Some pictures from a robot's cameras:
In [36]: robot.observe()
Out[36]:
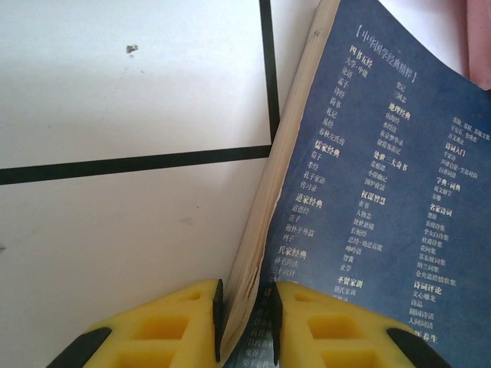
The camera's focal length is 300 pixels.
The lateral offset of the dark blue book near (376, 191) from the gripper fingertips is 0.043 m right.
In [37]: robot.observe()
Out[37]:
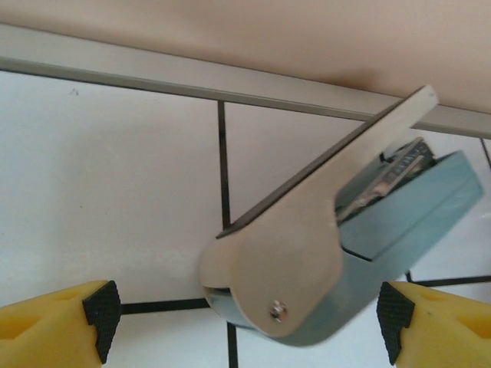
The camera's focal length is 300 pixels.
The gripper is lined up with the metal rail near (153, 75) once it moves 0.047 m left and 0.055 m up.
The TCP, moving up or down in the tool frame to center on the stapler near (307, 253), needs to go 0.007 m up.
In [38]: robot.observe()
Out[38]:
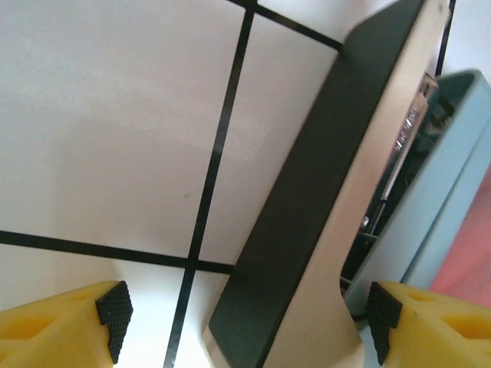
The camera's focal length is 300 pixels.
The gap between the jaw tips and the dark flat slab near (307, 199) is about 0.035 m.
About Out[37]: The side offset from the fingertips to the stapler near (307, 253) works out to 0.019 m right.
